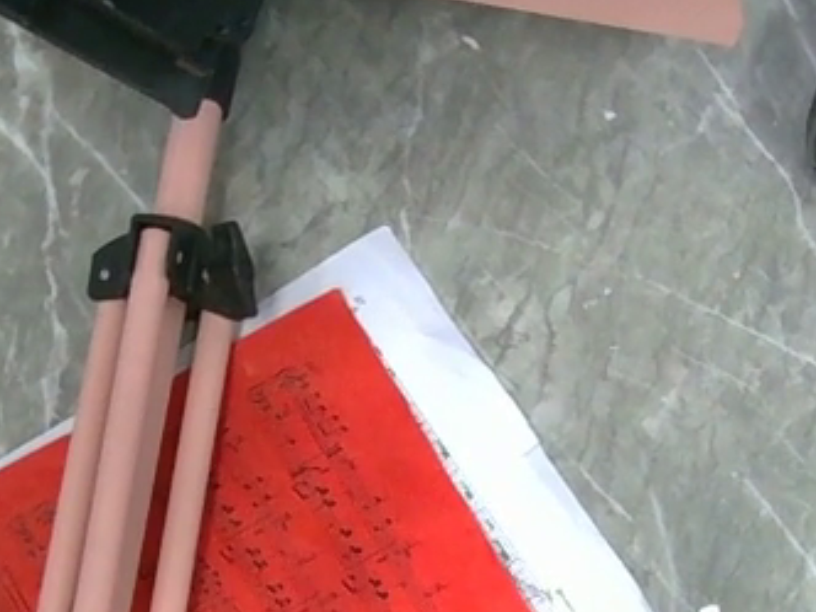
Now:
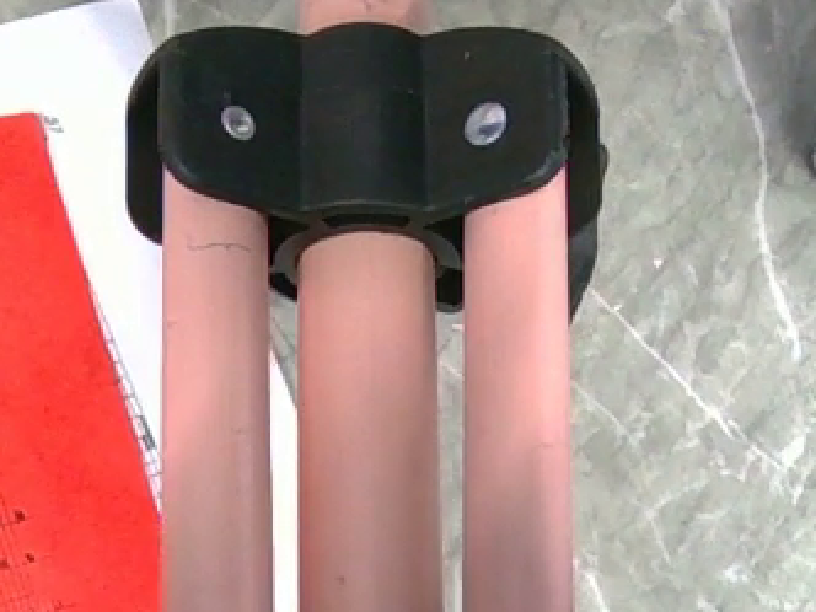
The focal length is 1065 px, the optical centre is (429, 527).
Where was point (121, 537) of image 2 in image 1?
[442, 511]
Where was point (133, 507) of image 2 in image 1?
[445, 493]
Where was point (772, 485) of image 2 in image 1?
out of view
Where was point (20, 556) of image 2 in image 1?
[390, 533]
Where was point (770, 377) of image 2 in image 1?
out of view
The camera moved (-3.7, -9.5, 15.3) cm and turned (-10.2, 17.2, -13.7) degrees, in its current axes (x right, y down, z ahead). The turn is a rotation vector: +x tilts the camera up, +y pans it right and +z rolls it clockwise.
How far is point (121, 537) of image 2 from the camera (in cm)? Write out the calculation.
Match in image 1: (442, 511)
Lens distortion: small
Corrected for the turn = (442, 511) rotated by (10.2, -17.2, 13.7) degrees = (140, 278)
Parallax in y = 278 − 537 = -259 px
Pixels from centre = 278 − 527 = -249 px
Depth = (focal length × move down − pixels from centre × move ahead) ÷ parallax = (1065 × (-9.5) − (-249) × 15.3) ÷ (-259) = (-10117.5 − (-3809.7)) ÷ (-259) = -6307.8 ÷ (-259) = 24.4 cm
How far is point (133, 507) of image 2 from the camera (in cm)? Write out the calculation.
Match in image 1: (445, 493)
Lens distortion: small
Corrected for the turn = (445, 493) rotated by (10.2, -17.2, 13.7) degrees = (148, 260)
Parallax in y = 260 − 507 = -247 px
Pixels from centre = 260 − 527 = -267 px
Depth = (focal length × move down − pixels from centre × move ahead) ÷ parallax = (1065 × (-9.5) − (-267) × 15.3) ÷ (-247) = (-10117.5 − (-4085.1)) ÷ (-247) = -6032.4 ÷ (-247) = 24.4 cm
